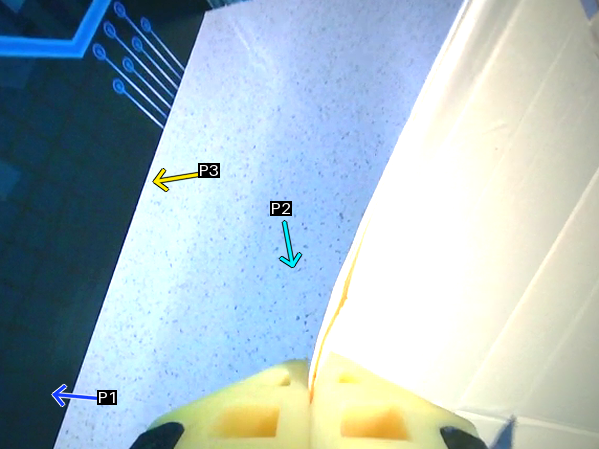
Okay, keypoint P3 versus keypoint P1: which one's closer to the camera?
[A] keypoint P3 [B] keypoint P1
[B]
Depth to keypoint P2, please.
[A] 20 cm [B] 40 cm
[B]
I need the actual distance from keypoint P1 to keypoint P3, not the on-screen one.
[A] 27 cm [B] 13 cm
[A]
